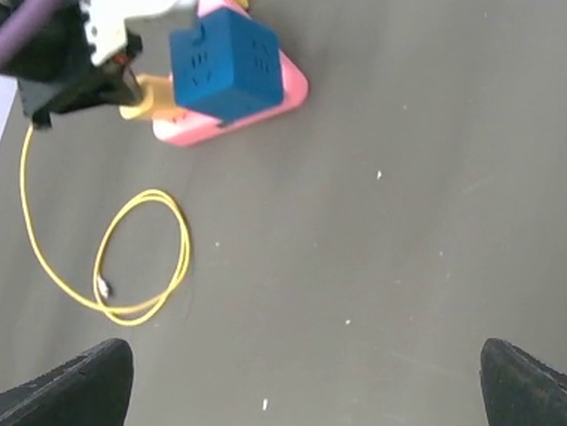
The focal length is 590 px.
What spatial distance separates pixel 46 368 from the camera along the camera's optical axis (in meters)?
0.597

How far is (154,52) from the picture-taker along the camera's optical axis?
2.069 ft

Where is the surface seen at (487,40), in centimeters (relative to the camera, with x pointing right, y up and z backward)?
(13.8, 11.6, -39.7)

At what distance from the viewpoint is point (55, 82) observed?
38.6 cm

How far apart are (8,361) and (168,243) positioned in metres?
0.265

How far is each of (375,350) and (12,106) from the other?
0.634 metres

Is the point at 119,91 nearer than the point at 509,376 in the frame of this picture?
No

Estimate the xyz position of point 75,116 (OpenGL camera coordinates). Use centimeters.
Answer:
(-23.9, 10.9, -69.8)

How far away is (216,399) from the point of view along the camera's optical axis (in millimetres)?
449

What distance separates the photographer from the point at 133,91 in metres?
0.458

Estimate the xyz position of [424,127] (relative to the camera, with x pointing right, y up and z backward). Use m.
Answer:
(0.098, 0.059, -0.406)

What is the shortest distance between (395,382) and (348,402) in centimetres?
3.7

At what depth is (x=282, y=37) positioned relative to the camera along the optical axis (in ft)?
1.715

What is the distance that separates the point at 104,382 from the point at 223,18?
13.34 inches

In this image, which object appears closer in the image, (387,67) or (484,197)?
(484,197)

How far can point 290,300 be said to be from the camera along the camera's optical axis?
0.433m

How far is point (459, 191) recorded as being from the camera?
37.6 cm

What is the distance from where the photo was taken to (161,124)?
53.8cm

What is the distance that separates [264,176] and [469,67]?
0.181 m

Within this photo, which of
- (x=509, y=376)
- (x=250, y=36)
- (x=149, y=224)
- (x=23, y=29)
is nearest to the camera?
(x=509, y=376)

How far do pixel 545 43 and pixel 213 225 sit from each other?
0.947ft

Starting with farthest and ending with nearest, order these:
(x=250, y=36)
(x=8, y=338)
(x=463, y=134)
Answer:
(x=8, y=338) → (x=250, y=36) → (x=463, y=134)

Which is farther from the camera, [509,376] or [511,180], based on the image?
[511,180]
